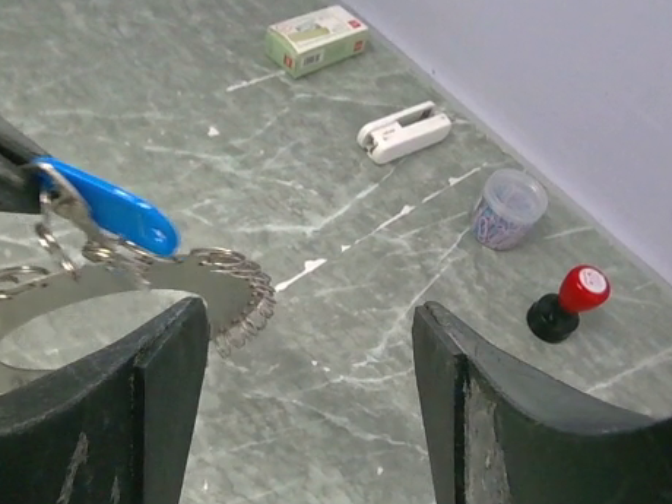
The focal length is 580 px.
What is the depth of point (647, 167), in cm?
56.8
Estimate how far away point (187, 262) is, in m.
0.204
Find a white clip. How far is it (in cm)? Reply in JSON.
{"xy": [411, 129], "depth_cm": 59.4}
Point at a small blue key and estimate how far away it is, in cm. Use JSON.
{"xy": [124, 215], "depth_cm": 15.7}
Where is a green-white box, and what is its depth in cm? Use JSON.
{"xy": [307, 44], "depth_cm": 63.0}
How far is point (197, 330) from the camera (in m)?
0.140
